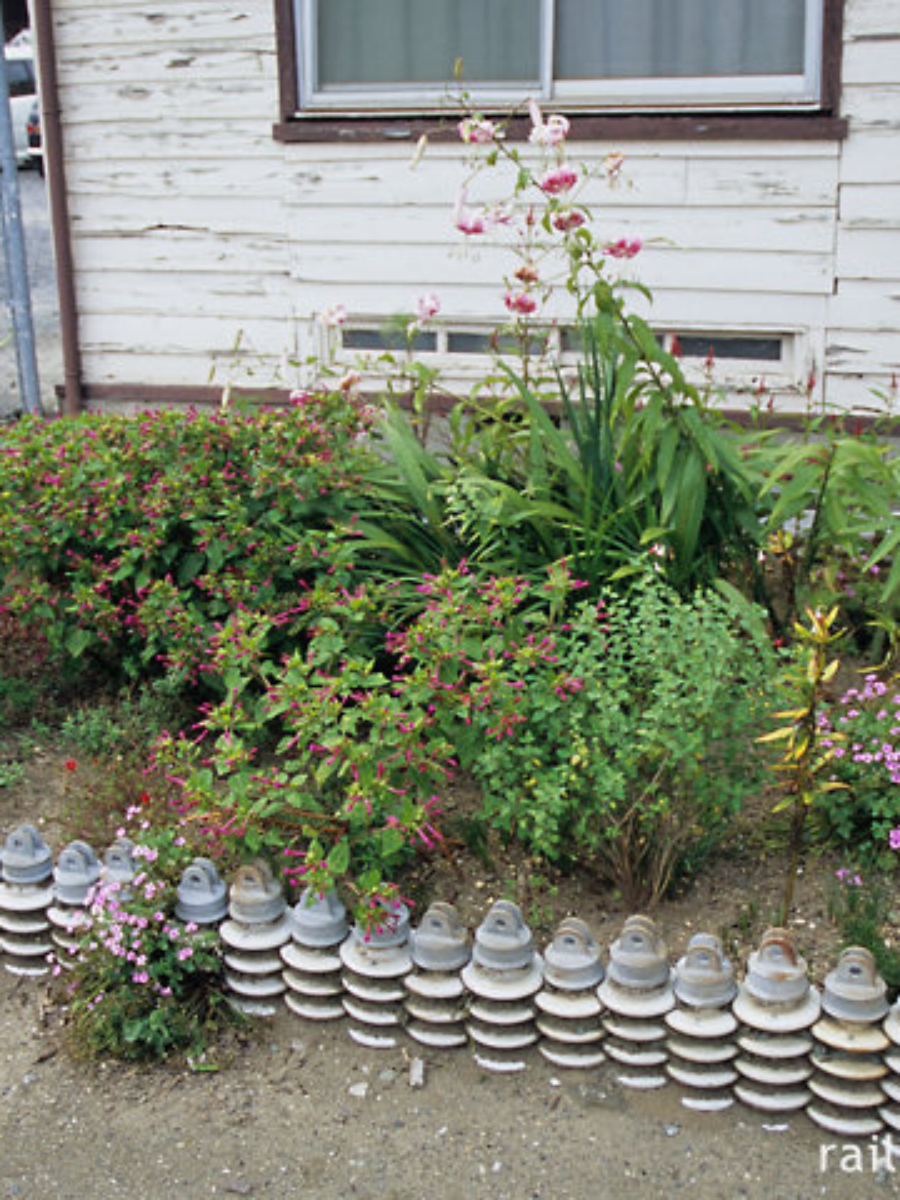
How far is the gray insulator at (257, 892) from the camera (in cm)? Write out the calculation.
Edges: (258, 860), (257, 924)
Real span ≈ 13.9 cm
Apparent span = sqrt((258 - 257)^2 + (924 - 860)^2) = 64 px
Focal length ≈ 1600 px
Depth = focal length * real span / apparent span = 1600 * 13.9 / 64 = 347.5 cm
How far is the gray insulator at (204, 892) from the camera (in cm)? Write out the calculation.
Edges: (201, 858), (201, 925)
Real span ≈ 14.5 cm
Apparent span = 925 - 858 = 67 px
Depth = focal length * real span / apparent span = 1600 * 14.5 / 67 = 346.3 cm
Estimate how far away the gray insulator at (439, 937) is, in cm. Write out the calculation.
Edges: (439, 901), (439, 972)
Real span ≈ 14.5 cm
Apparent span = 972 - 901 = 71 px
Depth = focal length * real span / apparent span = 1600 * 14.5 / 71 = 326.8 cm
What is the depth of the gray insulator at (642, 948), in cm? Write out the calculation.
Edges: (637, 914), (637, 991)
Real span ≈ 15.0 cm
Apparent span = 991 - 914 = 77 px
Depth = focal length * real span / apparent span = 1600 * 15.0 / 77 = 311.7 cm
